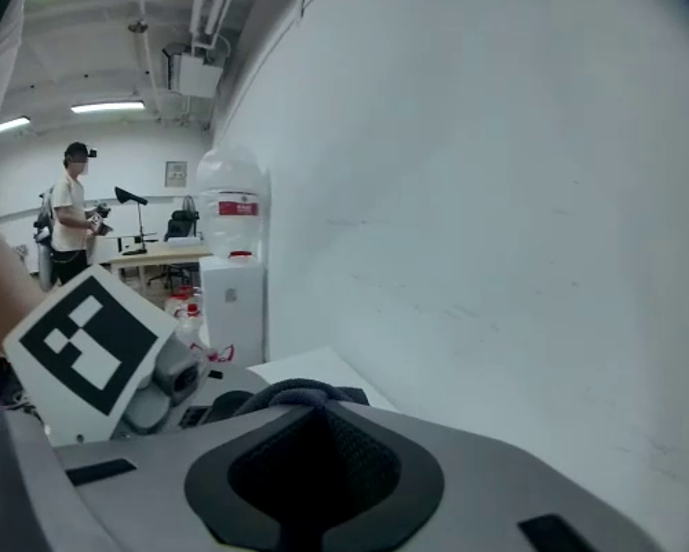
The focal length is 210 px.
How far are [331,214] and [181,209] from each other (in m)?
4.901

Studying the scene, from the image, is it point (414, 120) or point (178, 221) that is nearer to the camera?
point (414, 120)

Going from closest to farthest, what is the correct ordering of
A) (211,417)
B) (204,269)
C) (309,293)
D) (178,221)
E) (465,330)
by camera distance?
(211,417), (465,330), (309,293), (204,269), (178,221)

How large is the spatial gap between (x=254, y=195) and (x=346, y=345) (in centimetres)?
76.7

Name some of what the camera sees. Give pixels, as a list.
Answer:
- cloth (292, 393)
- person (70, 211)

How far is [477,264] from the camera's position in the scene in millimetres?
276

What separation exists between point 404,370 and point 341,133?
0.577 meters

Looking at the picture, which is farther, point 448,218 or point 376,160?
point 376,160

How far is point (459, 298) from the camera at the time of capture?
0.973 ft

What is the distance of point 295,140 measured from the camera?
0.682 m

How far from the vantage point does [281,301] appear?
81.2 centimetres

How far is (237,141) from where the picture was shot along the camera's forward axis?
1.502 meters

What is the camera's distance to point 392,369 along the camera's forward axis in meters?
0.395

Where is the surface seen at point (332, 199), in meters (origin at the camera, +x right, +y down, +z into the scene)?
(-0.029, -0.199, 0.530)

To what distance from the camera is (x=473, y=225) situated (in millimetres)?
278

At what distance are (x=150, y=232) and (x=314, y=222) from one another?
16.227 feet

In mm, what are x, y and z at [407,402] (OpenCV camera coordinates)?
(127, 245, 361)

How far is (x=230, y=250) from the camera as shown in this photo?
0.874 meters
